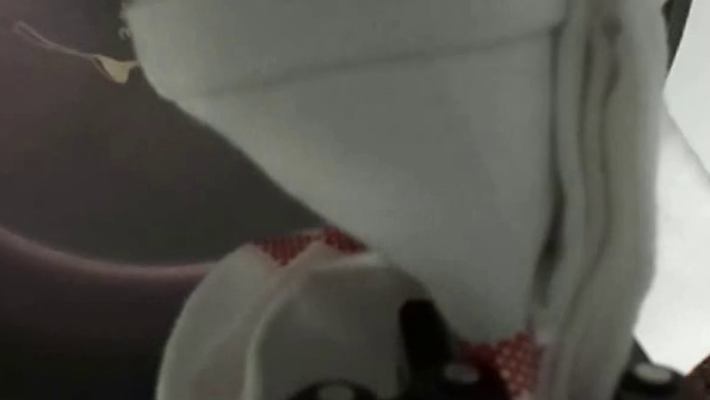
distance from camera to the white towel at (388, 23)	14.5 centimetres.
depth order point (579, 254) vs point (73, 376) - farther	Point (73, 376).
point (570, 373) ↔ the white towel at (388, 23) distance	6.3 centimetres.
point (344, 170) z distance from camera	15.0 centimetres.
point (570, 373) z-depth	13.5 centimetres.
line length point (400, 295) to point (304, 154)	3.0 centimetres.
distance camera to point (579, 174)	14.2 centimetres.
